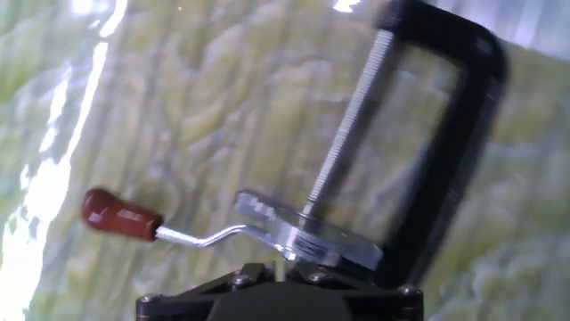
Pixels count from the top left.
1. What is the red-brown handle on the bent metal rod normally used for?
It is normally gripped by hand to turn the crank.
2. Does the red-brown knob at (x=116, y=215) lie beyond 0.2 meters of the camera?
Yes.
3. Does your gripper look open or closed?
Your gripper looks closed or nearly closed.
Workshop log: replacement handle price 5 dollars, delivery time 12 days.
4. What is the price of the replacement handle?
5 dollars
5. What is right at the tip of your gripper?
the metal part of the hand-cranked tool
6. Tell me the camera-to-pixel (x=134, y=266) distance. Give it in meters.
Approximately 0.442 meters.
